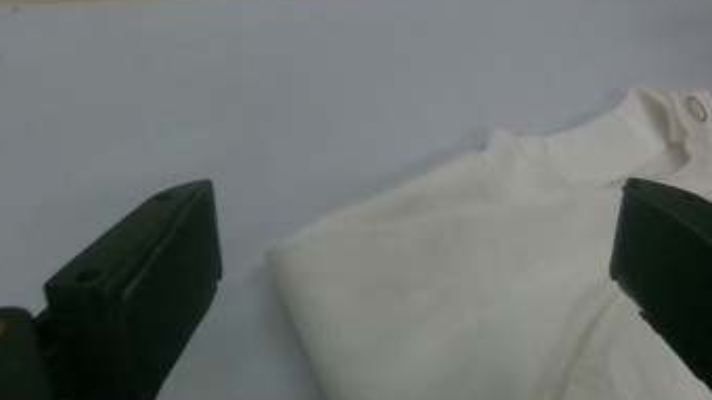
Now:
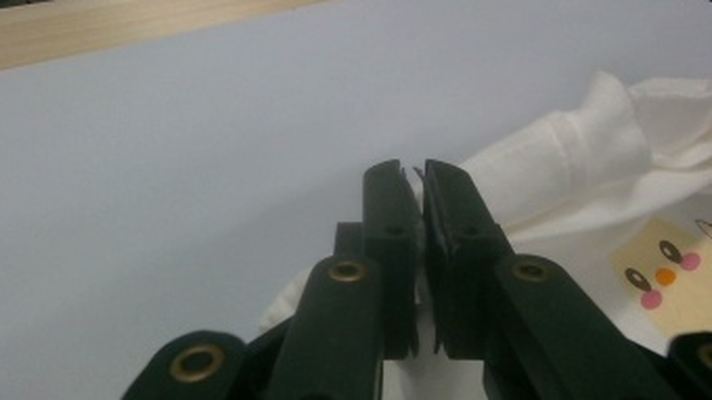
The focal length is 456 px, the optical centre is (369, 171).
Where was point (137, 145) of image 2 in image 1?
[259, 169]
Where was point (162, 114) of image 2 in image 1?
[298, 121]
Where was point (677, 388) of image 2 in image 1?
on the gripper
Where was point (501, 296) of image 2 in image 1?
on the gripper
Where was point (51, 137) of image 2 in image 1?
[138, 127]
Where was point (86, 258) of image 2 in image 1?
hidden
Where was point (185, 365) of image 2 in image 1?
on the gripper
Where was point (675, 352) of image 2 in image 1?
on the gripper
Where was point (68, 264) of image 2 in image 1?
hidden
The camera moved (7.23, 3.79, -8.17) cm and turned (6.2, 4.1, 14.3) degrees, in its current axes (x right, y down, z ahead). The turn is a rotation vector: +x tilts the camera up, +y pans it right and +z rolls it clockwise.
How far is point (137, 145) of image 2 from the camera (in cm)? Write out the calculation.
Same point in image 1: (259, 169)
Lens distortion: small
Without the rotation = (259, 169) rotated by (-6.2, -4.1, -14.3) degrees = (232, 251)
Parallax in y = 251 - 145 = 106 px
Pixels from centre = 251 - 171 = 80 px
Depth = (focal length · move down - pixels from centre · move ahead) / parallax = (456 · 3.79 - 80 · (-8.17)) / 106 = (1728.24 - (-653.6)) / 106 = 2381.84 / 106 = 22.5 cm
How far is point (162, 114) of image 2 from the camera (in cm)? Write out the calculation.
Same point in image 1: (298, 121)
Lens distortion: small
Without the rotation = (298, 121) rotated by (-6.2, -4.1, -14.3) degrees = (261, 193)
Parallax in x = 261 - 162 = 99 px
Pixels from centre = 261 - 369 = -108 px
Depth = (focal length · move right - pixels from centre · move ahead) / parallax = (456 · 7.23 - (-108) · (-8.17)) / 99 = (3296.88 - 882.36) / 99 = 2414.52 / 99 = 24.4 cm
